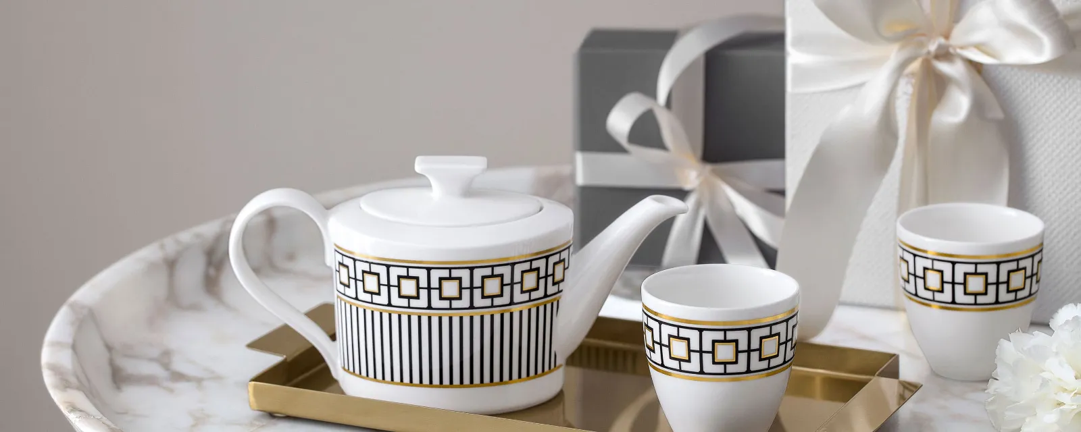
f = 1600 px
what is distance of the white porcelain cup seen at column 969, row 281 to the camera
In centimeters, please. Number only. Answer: 87.5
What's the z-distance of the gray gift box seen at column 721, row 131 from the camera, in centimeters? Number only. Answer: 110.0
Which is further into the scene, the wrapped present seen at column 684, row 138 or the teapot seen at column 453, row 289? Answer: wrapped present
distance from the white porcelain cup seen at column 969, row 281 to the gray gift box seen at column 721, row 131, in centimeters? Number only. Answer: 26.7
